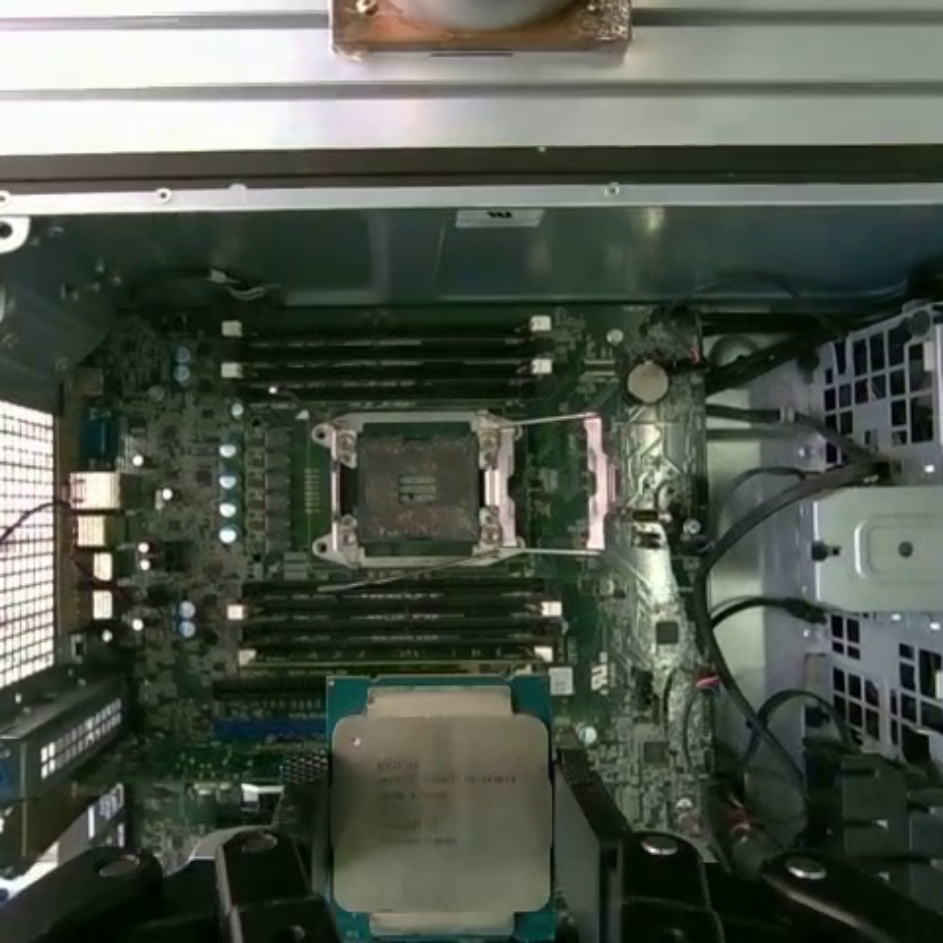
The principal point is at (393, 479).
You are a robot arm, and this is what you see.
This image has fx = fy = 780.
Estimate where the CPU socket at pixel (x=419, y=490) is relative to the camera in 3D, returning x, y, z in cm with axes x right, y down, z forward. [1.2, 0.5, 38.1]
